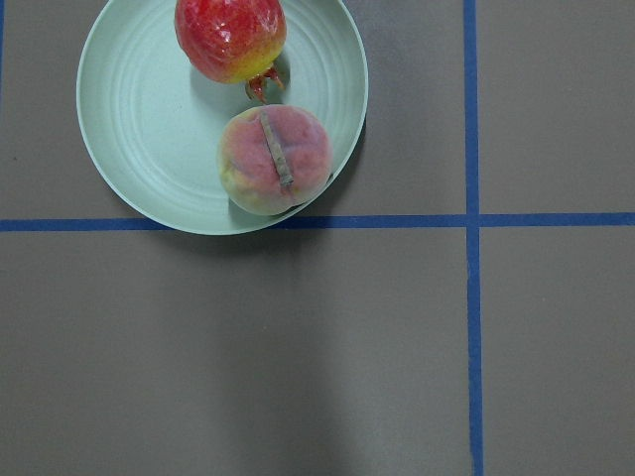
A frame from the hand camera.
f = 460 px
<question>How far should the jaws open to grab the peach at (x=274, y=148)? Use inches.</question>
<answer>3.1 inches.</answer>
